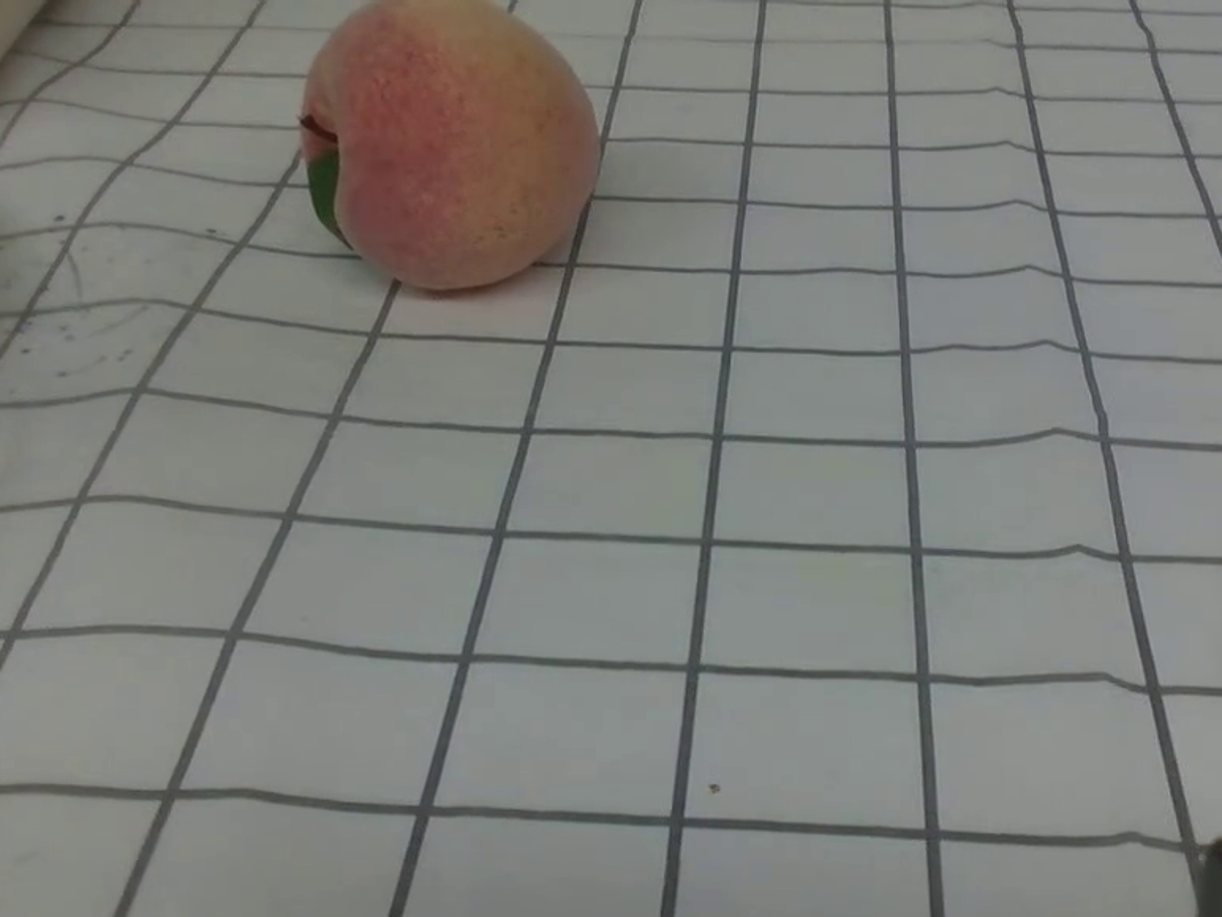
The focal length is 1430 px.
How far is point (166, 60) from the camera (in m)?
0.524
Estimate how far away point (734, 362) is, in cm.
38.2
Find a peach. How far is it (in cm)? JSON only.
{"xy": [448, 105], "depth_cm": 35.8}
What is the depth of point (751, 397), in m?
0.370
